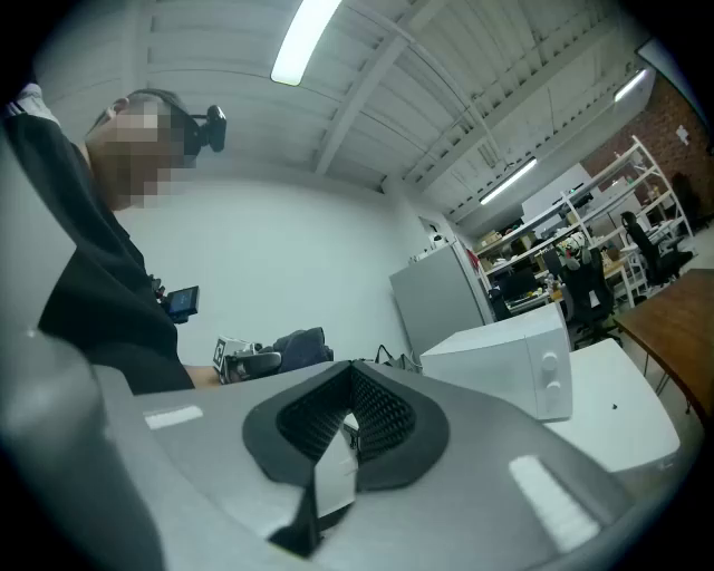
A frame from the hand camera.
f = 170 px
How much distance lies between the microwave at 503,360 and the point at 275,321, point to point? about 0.97 m
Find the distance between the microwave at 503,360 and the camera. about 0.34 m
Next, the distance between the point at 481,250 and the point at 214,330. about 3.62 m
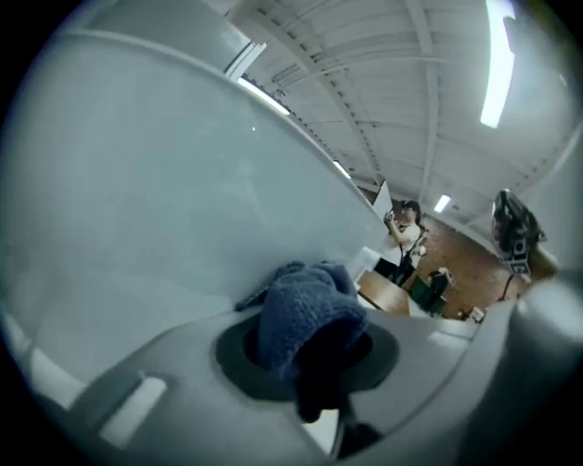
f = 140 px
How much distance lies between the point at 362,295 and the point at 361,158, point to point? about 3.88 m
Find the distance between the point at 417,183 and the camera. about 2.76 m
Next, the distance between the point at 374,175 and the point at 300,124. about 2.66 m
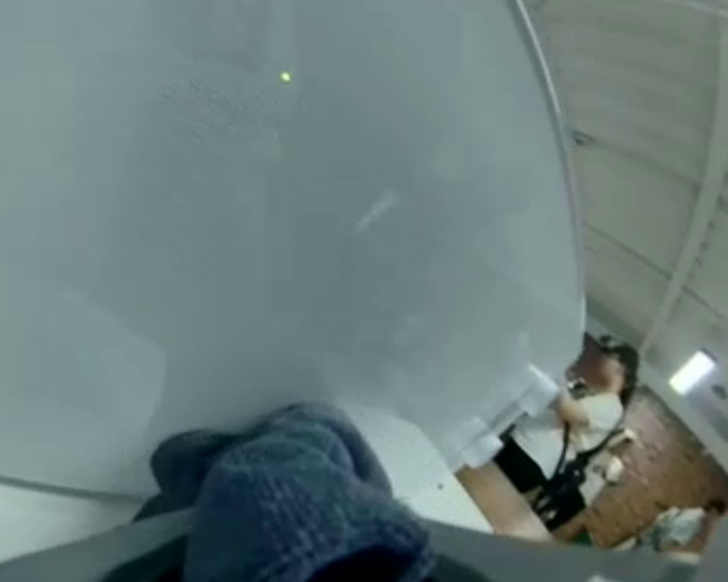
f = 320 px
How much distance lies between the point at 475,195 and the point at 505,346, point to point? about 0.13 m
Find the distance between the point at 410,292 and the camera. about 0.16 m
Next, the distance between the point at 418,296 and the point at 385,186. about 0.06 m
